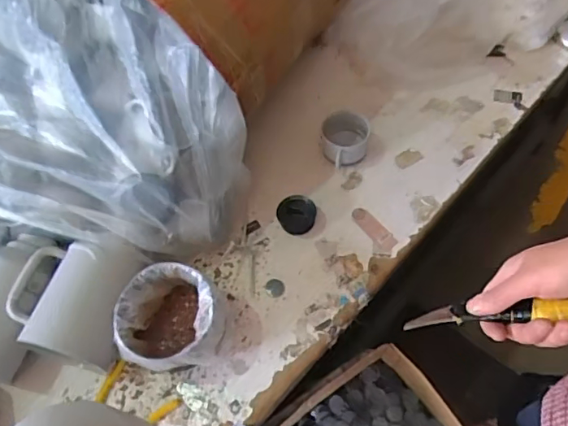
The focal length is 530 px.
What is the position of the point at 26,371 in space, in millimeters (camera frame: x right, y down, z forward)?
(-418, 256, 864)

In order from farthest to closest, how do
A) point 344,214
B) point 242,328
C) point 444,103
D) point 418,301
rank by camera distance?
1. point 418,301
2. point 444,103
3. point 344,214
4. point 242,328

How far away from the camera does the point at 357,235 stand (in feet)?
3.04

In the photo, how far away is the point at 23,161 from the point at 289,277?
45.4 centimetres

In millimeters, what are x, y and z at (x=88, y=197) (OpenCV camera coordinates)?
(-301, -23, 816)

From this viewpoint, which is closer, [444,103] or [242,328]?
[242,328]

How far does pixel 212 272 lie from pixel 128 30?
41.4 centimetres

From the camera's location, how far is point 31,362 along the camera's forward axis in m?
0.87

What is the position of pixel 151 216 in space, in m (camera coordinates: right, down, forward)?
(-0.204, 0.006, 0.818)

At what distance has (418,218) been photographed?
0.94 metres

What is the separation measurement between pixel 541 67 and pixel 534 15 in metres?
0.12

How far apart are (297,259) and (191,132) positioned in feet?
0.92

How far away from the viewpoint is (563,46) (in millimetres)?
1081

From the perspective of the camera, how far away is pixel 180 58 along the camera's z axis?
0.77m

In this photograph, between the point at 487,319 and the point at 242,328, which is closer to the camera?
the point at 487,319

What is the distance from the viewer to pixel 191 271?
2.636ft

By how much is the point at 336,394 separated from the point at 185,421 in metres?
0.37

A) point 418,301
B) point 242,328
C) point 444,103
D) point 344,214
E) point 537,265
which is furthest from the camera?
point 418,301

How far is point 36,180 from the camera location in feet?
2.64

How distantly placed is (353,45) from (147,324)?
0.68m

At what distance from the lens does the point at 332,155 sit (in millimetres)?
991

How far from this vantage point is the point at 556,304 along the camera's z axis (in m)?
0.43

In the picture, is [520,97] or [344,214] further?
[520,97]
